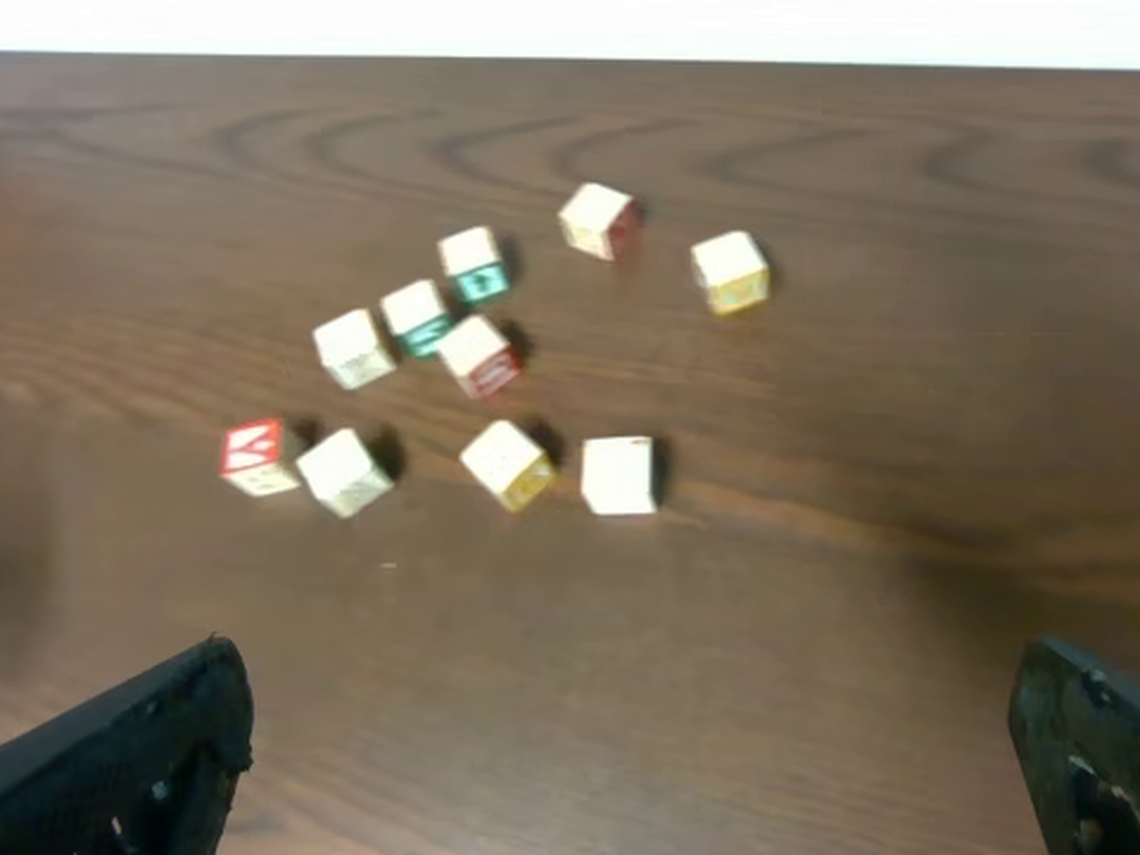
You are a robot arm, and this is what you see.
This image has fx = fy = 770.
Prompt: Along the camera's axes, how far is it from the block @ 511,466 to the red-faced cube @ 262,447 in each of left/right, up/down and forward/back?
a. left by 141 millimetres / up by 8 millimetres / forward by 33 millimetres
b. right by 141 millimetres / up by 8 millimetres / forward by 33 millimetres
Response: a.

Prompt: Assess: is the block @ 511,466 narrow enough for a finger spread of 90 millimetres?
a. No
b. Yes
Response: b.

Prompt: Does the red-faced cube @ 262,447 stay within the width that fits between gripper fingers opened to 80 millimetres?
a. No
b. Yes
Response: b.

